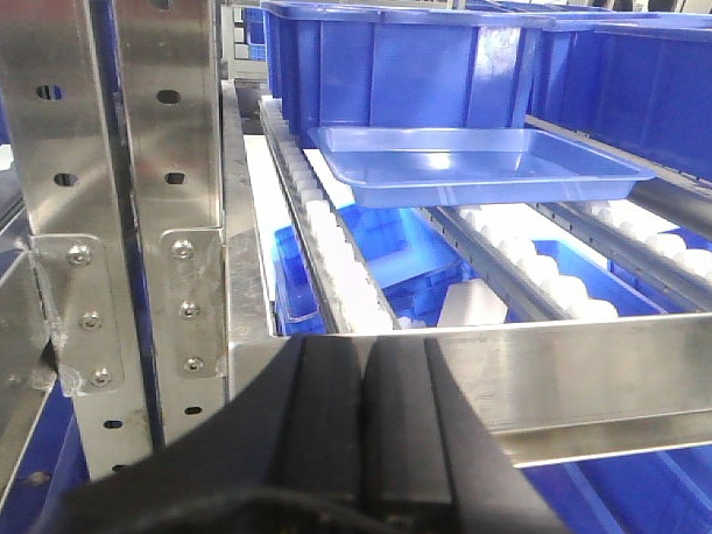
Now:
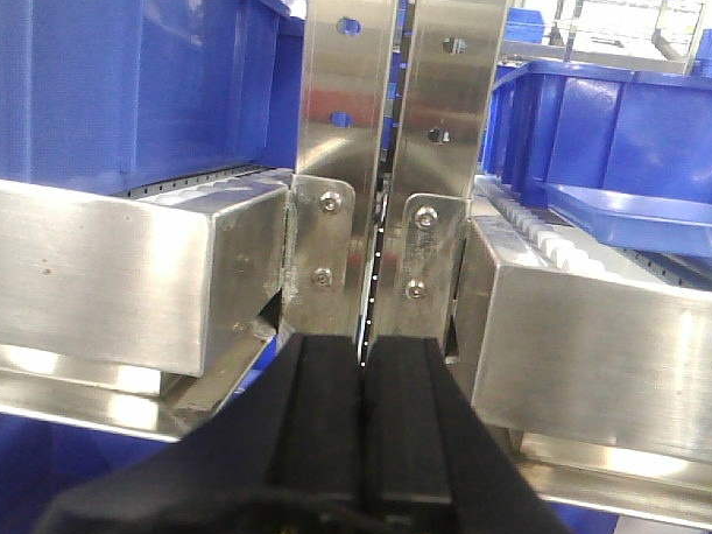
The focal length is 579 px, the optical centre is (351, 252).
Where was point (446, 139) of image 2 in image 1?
[185, 180]
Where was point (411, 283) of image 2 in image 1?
[183, 306]
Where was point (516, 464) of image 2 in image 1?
hidden
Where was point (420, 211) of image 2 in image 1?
[175, 245]
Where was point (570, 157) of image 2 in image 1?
[337, 97]
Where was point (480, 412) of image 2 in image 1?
hidden
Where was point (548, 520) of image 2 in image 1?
on the gripper
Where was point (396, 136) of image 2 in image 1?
[139, 183]
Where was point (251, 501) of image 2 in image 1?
on the gripper
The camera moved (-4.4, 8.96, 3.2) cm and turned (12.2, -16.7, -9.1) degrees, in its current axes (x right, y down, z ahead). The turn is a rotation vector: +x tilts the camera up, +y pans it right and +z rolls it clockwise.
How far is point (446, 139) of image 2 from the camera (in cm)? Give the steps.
Same point in image 1: (185, 180)
Lens distortion: small
Corrected for the turn = (185, 180) rotated by (-12.2, 16.7, 9.1) degrees = (362, 293)
Disparity in y = 293 - 139 = 154 px
Pixels from centre = 293 - 252 = 41 px
Depth = (focal length * move down - pixels from centre * move ahead) / disparity = (579 * 8.96 - 41 * 3.2) / 154 = (5187.84 - 131.2) / 154 = 5056.64 / 154 = 32.8 cm
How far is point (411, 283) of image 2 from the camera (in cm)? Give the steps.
Same point in image 1: (183, 306)
Lens distortion: small
Corrected for the turn = (183, 306) rotated by (-12.2, 16.7, 9.1) degrees = (337, 416)
Disparity in y = 416 - 283 = 133 px
Pixels from centre = 416 - 252 = 164 px
Depth = (focal length * move down - pixels from centre * move ahead) / disparity = (579 * 8.96 - 164 * 3.2) / 133 = (5187.84 - 524.8) / 133 = 4663.04 / 133 = 35.1 cm
